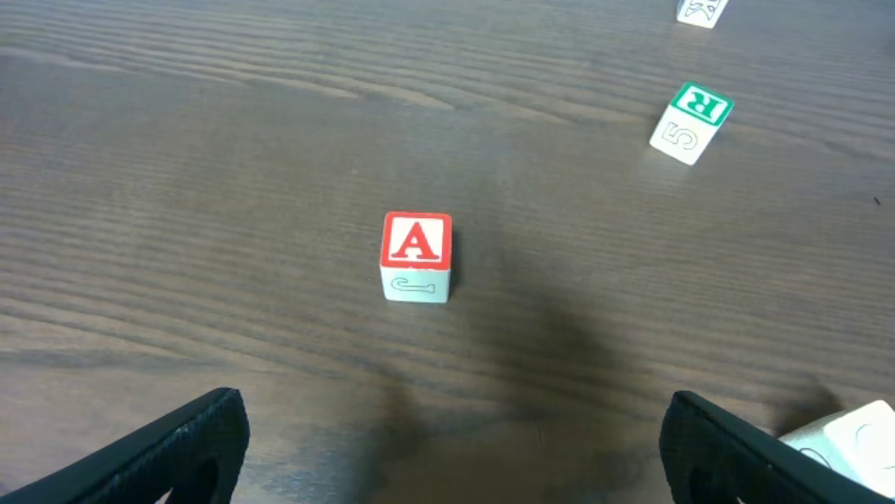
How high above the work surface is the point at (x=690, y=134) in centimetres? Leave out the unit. 2.0
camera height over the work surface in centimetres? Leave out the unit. 19.5
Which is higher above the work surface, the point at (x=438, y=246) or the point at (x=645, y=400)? point at (x=438, y=246)
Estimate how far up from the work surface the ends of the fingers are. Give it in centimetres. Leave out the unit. 9.7
